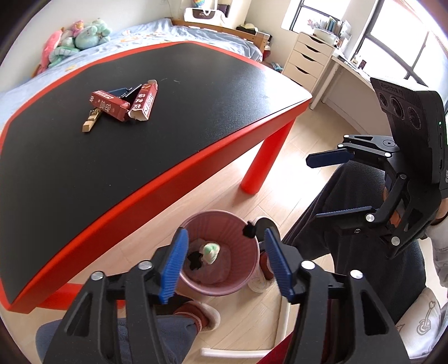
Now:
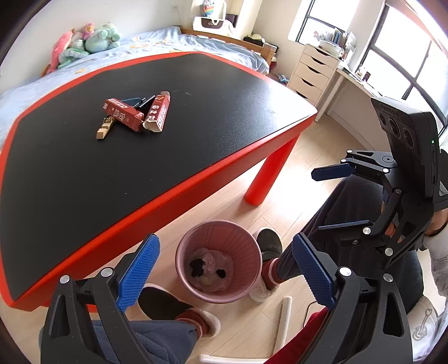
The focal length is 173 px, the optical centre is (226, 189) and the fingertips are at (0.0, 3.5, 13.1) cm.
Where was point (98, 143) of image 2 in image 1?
[84, 136]
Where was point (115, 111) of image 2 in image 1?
[101, 102]
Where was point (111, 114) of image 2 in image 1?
[97, 106]
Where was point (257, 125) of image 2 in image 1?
[248, 110]
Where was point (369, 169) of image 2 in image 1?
[369, 153]
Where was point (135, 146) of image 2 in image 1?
[122, 136]
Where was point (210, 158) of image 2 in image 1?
[198, 143]
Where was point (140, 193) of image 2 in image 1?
[126, 183]
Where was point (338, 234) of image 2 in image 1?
[338, 222]
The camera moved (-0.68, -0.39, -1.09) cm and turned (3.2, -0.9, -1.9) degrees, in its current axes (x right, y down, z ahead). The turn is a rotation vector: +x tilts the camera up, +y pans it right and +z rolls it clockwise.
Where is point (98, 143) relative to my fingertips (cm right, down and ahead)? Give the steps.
In image 1: (84, 136)
Lens distortion: too large to triangulate
Estimated depth ≈ 16.7 cm
Right of the camera ≈ -16.1 cm
Down from the camera ≈ -5.8 cm
Offset = (right, down, depth) - fingertips = (-16.1, -5.8, 16.7) - (0.0, 3.5, 13.1) = (-16.1, -9.3, 3.6) cm
Between the fingers? no
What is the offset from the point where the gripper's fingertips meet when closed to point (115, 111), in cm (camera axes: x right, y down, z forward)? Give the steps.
In image 1: (101, 102)
Lens distortion: too large to triangulate
Estimated depth ≈ 18.4 cm
Right of the camera ≈ -15.4 cm
Down from the camera ≈ -10.8 cm
Offset = (right, down, depth) - fingertips = (-15.4, -10.8, 18.4) - (0.0, 3.5, 13.1) = (-15.4, -14.3, 5.3) cm
Between the fingers? no
